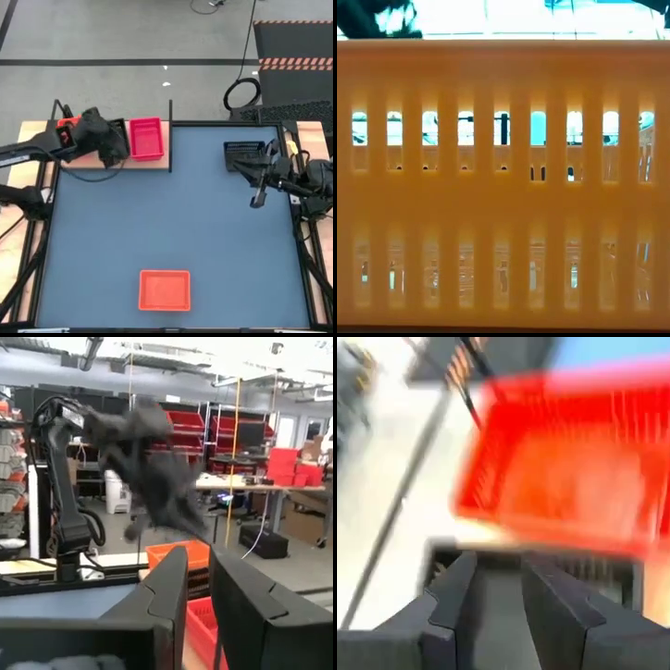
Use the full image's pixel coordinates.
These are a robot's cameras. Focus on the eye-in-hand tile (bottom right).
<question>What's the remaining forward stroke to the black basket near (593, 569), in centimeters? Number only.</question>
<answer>6.0</answer>
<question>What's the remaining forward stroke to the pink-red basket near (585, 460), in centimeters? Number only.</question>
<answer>15.2</answer>
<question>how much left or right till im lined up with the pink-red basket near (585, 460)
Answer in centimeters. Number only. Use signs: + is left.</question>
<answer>-8.1</answer>
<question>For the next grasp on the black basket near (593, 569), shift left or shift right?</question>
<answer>right</answer>
